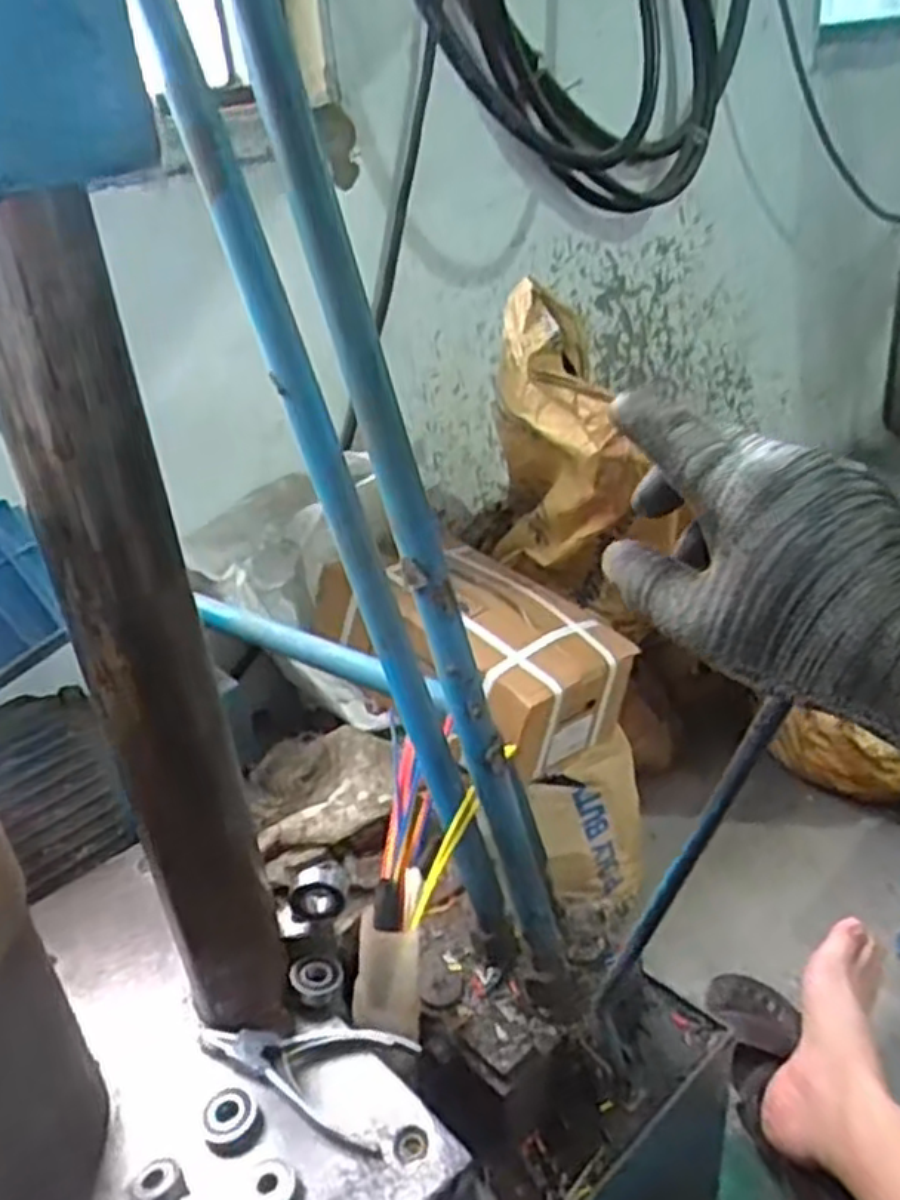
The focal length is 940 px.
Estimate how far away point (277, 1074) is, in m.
0.575
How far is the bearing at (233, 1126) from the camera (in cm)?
55.5
